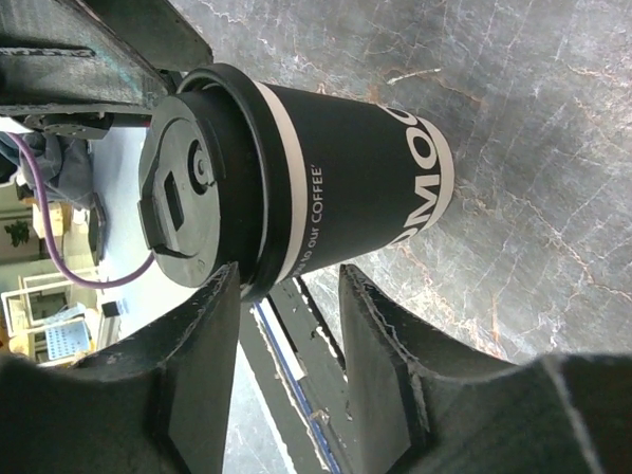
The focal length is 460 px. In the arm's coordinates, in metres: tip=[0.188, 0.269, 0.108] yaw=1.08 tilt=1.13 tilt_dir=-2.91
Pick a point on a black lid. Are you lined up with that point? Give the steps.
Black lid: at (201, 177)
Spot straight below the gripper: (288, 273)
Offset right in the image ≈ -0.022 m
Offset up in the image ≈ 0.031 m
Image right, in the arm's axes = (cos(yaw), sin(yaw)) = (cos(1.08), sin(1.08)) = (0.471, 0.882)
Image up, in the arm's axes = (-sin(yaw), cos(yaw)) = (-0.882, 0.471)
Move = offset right * image right + offset up * image up = -0.022 * (0.471, 0.882) + 0.031 * (-0.882, 0.471) = (-0.038, -0.005) m
New position = tip + move = (0.188, 0.269) + (-0.038, -0.005) = (0.150, 0.264) m
Length of the move = sqrt((-0.038)^2 + (-0.005)^2) = 0.038 m
Lined up (within 0.02 m)? 0.038 >= 0.02, so no
